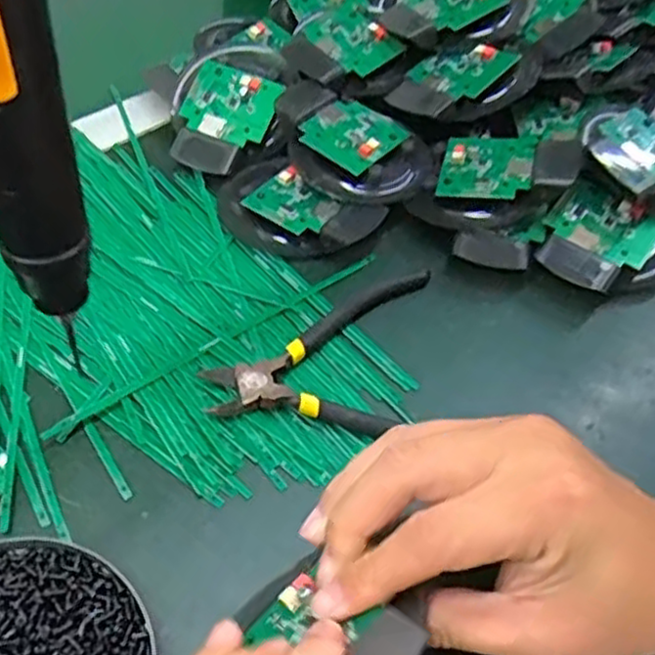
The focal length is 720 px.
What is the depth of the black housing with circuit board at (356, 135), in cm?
44.9
